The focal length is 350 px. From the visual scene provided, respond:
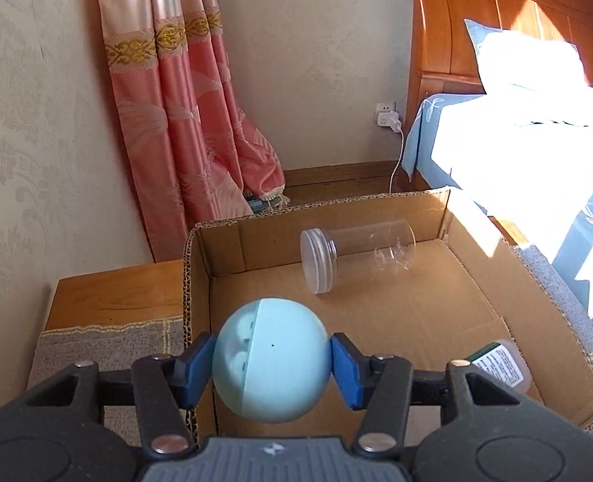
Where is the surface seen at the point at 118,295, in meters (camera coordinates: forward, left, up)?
(0.319, 0.179, -0.054)

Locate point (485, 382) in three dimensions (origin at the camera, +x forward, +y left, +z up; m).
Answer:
(0.079, -0.051, -0.037)

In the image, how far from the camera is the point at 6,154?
26.4 cm

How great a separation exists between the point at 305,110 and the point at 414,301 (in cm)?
114.5

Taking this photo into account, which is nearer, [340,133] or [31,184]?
[31,184]

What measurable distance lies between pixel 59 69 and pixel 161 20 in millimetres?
229

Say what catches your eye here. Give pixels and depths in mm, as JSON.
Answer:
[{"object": "pale blue ball", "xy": [272, 359], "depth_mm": 128}]

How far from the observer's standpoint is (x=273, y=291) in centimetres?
30.7

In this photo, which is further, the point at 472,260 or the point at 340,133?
the point at 340,133

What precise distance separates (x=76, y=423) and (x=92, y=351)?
249 millimetres

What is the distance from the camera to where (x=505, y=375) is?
0.17 metres

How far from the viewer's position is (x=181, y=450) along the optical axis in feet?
0.18

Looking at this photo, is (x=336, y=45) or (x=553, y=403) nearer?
(x=553, y=403)

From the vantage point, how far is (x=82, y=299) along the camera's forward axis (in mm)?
313

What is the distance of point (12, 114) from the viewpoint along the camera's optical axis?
27.3 centimetres

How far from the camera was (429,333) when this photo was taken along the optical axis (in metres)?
0.27

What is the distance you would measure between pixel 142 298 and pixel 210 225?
0.11m

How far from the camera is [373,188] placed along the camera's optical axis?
1466mm
